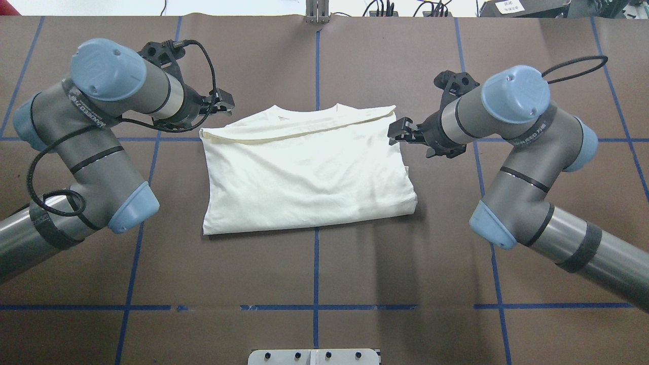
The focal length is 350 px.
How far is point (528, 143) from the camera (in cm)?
51.8
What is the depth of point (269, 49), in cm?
99.4
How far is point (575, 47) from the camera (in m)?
1.010
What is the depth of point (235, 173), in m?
0.833
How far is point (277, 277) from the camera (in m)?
0.780
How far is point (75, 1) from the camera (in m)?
1.198
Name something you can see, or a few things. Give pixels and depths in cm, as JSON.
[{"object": "black box on desk", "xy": [490, 8], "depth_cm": 111.8}, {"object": "aluminium frame post", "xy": [317, 11], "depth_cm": 99.1}]
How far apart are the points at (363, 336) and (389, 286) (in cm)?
11.7
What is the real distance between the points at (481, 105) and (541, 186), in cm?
14.9
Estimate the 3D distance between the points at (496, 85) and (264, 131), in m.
0.562
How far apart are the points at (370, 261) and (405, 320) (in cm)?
14.0
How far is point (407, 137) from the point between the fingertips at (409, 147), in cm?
7.7
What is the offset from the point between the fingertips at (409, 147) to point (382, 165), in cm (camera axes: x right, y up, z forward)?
-4.9, -3.5, 7.3
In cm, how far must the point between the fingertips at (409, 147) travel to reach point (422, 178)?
12.0
